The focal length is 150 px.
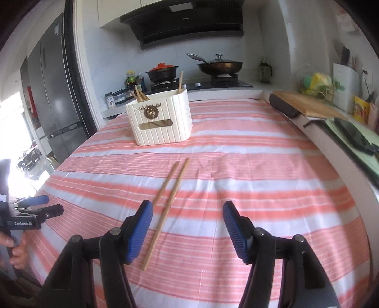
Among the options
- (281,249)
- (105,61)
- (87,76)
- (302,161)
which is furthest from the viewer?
(105,61)

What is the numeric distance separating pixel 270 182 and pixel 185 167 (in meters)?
0.16

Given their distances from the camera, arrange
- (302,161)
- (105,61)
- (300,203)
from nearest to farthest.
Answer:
(300,203) < (302,161) < (105,61)

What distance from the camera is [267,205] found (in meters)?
0.18

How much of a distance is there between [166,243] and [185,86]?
873 mm

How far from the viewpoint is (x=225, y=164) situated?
27.5cm

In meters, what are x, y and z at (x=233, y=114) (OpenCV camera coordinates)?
(0.169, -0.177, 0.485)

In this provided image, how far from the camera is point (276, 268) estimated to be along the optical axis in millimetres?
111

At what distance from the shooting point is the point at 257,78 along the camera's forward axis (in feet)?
3.35

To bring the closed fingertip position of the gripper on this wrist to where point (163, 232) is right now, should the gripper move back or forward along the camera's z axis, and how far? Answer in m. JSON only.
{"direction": "forward", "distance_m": 0.052}

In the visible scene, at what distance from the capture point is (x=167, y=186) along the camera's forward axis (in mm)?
254

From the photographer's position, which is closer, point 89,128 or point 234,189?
point 234,189

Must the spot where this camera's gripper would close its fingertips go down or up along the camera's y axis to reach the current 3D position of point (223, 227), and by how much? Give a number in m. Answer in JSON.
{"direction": "down", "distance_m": 0.047}

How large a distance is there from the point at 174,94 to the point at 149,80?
101.8 centimetres

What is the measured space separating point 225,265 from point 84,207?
275mm

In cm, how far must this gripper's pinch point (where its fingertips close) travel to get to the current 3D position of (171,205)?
9.8

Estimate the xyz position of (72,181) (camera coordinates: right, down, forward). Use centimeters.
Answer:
(-32.5, 5.1, 31.6)

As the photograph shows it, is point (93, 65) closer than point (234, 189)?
No

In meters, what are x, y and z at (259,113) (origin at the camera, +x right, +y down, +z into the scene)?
(0.272, -0.190, 0.479)

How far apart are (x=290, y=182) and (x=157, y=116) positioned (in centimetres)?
32.6

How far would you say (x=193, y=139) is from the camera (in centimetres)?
37.8

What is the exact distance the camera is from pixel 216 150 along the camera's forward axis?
1.054 feet

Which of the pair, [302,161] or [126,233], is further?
[302,161]

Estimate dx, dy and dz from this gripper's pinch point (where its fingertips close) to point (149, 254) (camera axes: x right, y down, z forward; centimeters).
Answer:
(-4.9, 7.9, 2.6)

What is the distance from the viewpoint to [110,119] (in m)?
0.89

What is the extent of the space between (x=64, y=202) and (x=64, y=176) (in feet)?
0.48

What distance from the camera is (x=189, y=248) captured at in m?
0.16
